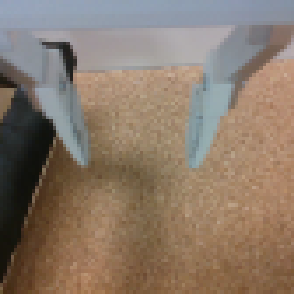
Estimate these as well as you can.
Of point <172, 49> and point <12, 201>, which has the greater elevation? point <12, 201>
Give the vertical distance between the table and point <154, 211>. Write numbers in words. zero centimetres
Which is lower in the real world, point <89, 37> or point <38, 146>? point <89, 37>
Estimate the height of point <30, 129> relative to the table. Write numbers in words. sixteen centimetres
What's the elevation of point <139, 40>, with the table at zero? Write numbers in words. four centimetres
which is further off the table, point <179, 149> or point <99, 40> point <99, 40>
